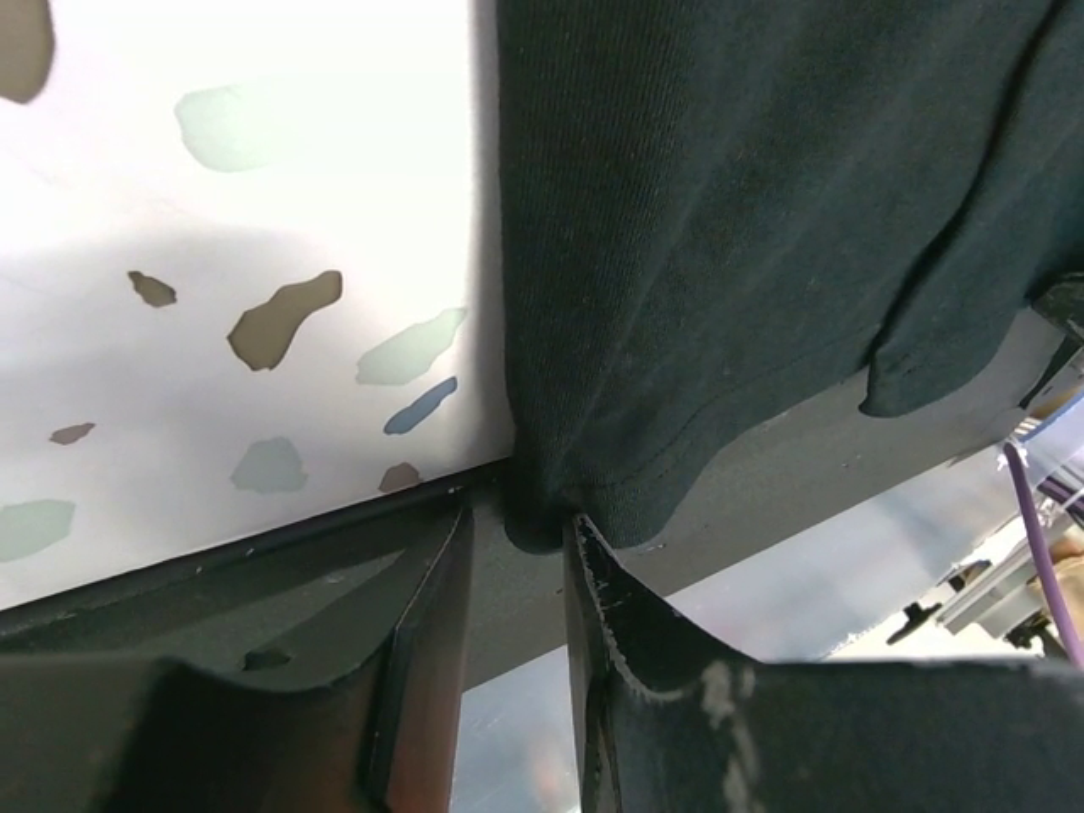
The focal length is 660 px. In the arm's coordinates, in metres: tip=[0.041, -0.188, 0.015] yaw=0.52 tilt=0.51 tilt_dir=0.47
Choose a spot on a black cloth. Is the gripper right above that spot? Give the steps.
Black cloth: pixel (766, 199)
Spot straight below the gripper: (505, 503)
Error right in the image ≈ 0.058 m
Error up in the image ≈ 0.060 m
Image right, in the arm's axes = (cos(yaw), sin(yaw)) = (cos(0.52), sin(0.52)) = (0.868, 0.497)
Image up, in the arm's axes = (-sin(yaw), cos(yaw)) = (-0.497, 0.868)
Move = error right · image right + error up · image up = 0.058 · (0.868, 0.497) + 0.060 · (-0.497, 0.868) = (0.021, 0.081) m
Goal = tip + move = (0.041, -0.188) + (0.021, 0.081) = (0.062, -0.107) m
Length of the move = √(0.021² + 0.081²) = 0.084 m
Lined up (within 0.02 m)? 0.084 ≥ 0.02, so no
